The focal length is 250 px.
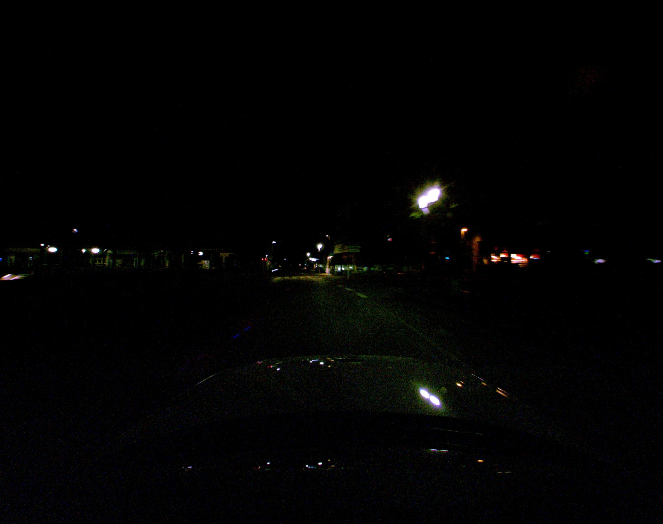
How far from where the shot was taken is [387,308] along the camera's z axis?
7858mm

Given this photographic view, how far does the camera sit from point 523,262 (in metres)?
37.5

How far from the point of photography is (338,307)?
8.34 m

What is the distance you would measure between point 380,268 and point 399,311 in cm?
2683

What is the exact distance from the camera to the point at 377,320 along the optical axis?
20.8ft

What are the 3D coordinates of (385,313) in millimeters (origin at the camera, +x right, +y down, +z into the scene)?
(1421, 1507, 7171)

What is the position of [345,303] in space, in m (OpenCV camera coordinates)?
(0.34, 1.57, 9.08)

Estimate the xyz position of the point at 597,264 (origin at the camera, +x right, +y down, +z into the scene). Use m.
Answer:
(10.26, 0.16, 9.74)

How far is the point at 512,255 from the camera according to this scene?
35.8 metres

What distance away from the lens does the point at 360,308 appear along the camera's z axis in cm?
808

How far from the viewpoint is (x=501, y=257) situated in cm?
3551

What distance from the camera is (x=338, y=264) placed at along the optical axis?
39034mm

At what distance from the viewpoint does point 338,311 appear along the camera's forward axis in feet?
25.1

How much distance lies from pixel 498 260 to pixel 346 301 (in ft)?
117
